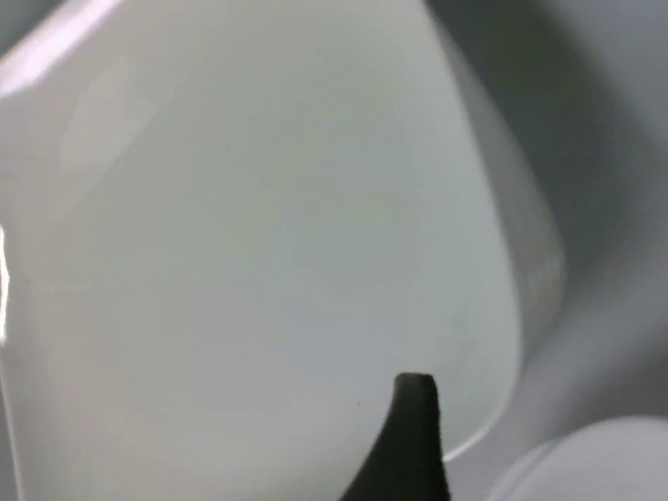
**Tell me the distance from the viewpoint to pixel (442, 237). [cm]**
~20.5 cm

**Could you estimate how far pixel (422, 123) is from the camera? [cm]**
~20.5 cm

**What distance separates pixel (419, 358) from the camera? [cm]**
~21.1 cm

